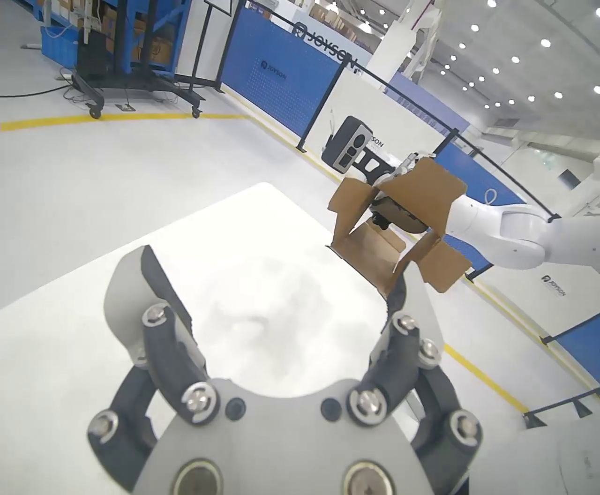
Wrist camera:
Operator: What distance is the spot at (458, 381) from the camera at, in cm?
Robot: Roughly 150.0 cm.
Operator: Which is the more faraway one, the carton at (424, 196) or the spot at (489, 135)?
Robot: The spot at (489, 135).
